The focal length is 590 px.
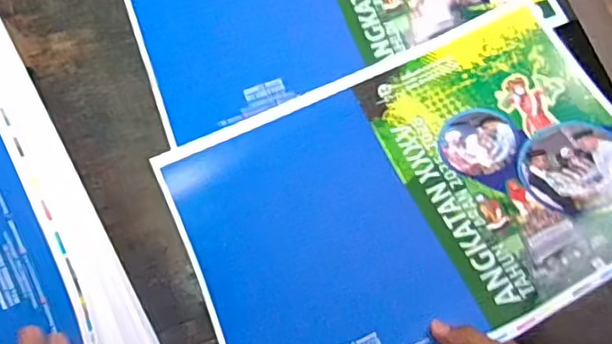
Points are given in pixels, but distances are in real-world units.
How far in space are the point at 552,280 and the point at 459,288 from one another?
0.266 feet

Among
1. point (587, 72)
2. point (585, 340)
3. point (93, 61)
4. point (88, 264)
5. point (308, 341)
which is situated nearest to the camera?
point (88, 264)

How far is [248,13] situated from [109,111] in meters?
0.191

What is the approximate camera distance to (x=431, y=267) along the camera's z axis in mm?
532

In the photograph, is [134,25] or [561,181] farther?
[134,25]

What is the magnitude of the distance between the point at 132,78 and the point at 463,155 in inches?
14.45

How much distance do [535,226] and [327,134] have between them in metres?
0.232

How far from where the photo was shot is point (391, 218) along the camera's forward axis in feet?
1.877

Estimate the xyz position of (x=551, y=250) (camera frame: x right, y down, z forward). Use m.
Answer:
(0.221, 0.071, 0.515)

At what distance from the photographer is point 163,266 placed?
0.596 meters

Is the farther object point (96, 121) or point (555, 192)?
point (96, 121)

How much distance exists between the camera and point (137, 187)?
0.624 m

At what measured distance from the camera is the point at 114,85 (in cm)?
66.4

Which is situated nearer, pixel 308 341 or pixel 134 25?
pixel 308 341

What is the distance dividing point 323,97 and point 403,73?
0.303 feet

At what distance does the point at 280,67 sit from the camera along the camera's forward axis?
0.663m

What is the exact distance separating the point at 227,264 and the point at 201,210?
0.065 metres

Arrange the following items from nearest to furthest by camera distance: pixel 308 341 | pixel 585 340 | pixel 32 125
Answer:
pixel 32 125, pixel 308 341, pixel 585 340

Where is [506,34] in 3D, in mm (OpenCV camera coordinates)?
(221, -150, 639)

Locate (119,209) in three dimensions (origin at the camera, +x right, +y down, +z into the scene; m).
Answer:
(-0.190, 0.040, 0.621)

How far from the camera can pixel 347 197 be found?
0.601 meters

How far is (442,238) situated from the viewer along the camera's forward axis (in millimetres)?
541

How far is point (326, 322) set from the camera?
53.4 centimetres
